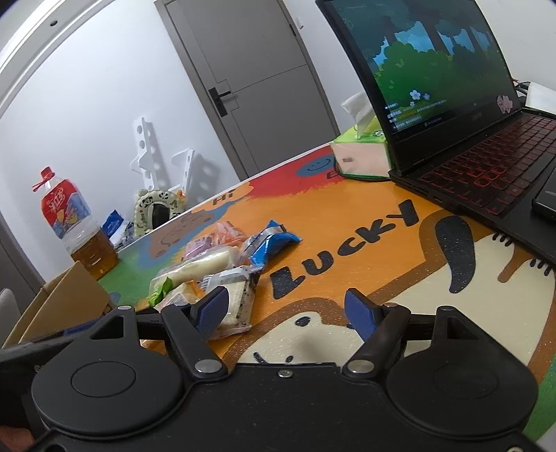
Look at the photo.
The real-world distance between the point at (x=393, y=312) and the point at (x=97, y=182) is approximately 2.3 meters.
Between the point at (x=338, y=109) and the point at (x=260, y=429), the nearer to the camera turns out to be the point at (x=260, y=429).
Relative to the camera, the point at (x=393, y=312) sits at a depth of 0.1 meters.
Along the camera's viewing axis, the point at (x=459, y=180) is 0.2 meters out.
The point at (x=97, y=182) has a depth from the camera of 1.7 meters.
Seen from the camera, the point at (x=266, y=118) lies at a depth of 1.8 meters.
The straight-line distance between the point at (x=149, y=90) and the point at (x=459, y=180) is 2.0 meters.
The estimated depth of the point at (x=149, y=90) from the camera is 1.5 meters.
